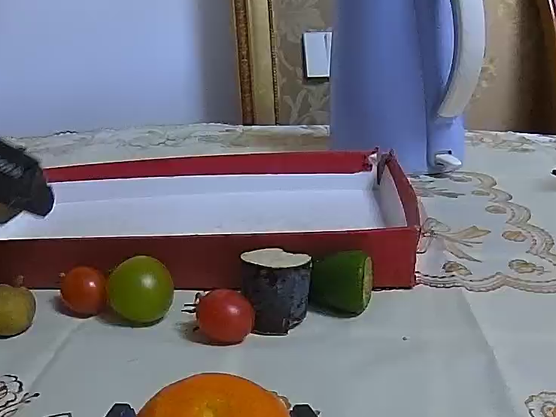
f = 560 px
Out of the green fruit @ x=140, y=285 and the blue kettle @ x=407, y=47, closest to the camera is the green fruit.
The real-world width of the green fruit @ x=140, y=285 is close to 3.4 centimetres.
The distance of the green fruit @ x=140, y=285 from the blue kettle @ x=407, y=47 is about 37.8 centimetres.
